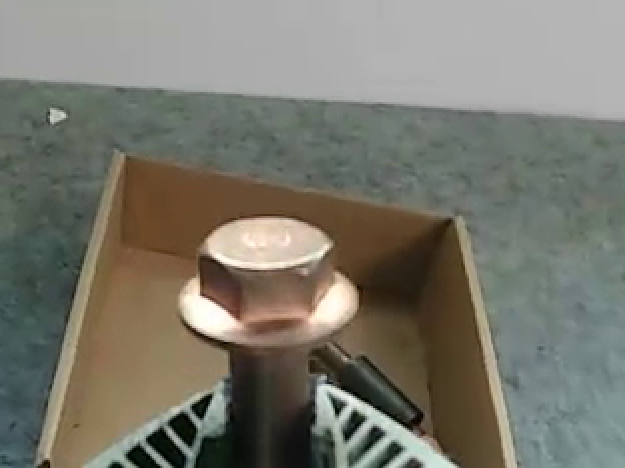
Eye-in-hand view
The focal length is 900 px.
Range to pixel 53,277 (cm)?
37.5 centimeters
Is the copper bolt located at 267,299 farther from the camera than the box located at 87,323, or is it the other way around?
The box
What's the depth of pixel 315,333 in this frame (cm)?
10.5 centimeters
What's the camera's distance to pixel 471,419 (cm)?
33.3 centimeters
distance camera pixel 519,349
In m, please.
0.415 meters
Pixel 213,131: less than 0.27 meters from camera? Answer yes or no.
No
